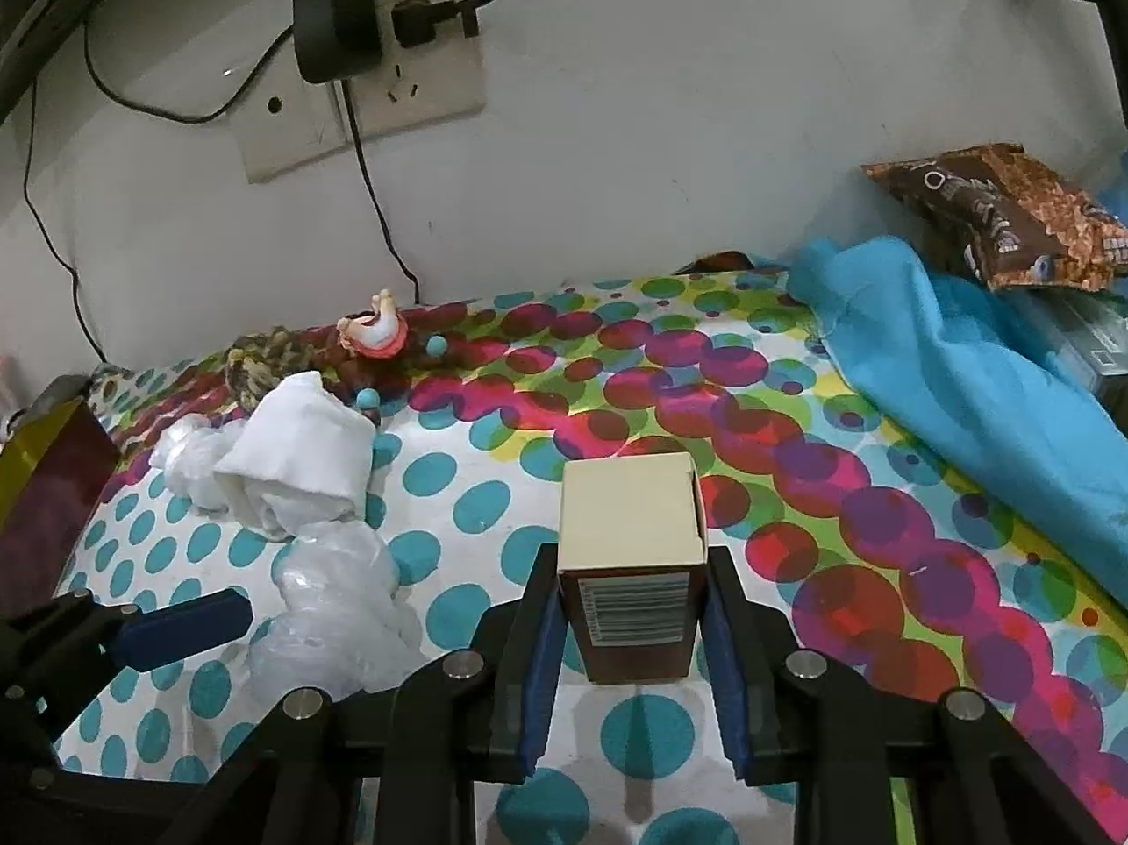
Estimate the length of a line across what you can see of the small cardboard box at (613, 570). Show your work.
Physical size ≈ 2.6 cm
Edges: (559, 574), (705, 564)
Size in pixels = √((705 − 559)² + (574 − 564)²) = 146 px
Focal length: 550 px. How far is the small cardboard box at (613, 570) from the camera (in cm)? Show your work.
Distance = focal length × physical size ÷ size in pixels = 550 × 2.6 ÷ 146 = 9.8 cm
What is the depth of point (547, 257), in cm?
30.5
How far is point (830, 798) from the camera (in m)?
0.051
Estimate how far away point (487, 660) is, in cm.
8.0
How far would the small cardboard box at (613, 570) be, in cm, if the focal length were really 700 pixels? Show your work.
Distance = focal length × physical size ÷ size in pixels = 700 × 2.6 ÷ 146 = 12.5 cm
